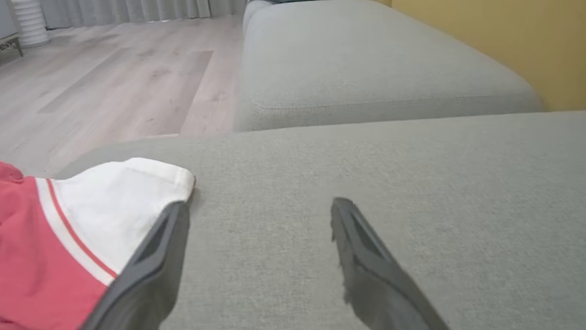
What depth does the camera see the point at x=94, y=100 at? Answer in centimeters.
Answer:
167.0 centimeters
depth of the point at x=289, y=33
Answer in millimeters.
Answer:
1018 millimeters
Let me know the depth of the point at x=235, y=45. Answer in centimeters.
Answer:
250.3 centimeters
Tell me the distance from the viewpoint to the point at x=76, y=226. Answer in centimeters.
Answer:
27.5 centimeters
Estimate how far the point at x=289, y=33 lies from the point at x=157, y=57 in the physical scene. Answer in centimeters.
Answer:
159.3 centimeters
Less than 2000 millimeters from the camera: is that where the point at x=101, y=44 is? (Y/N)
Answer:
N
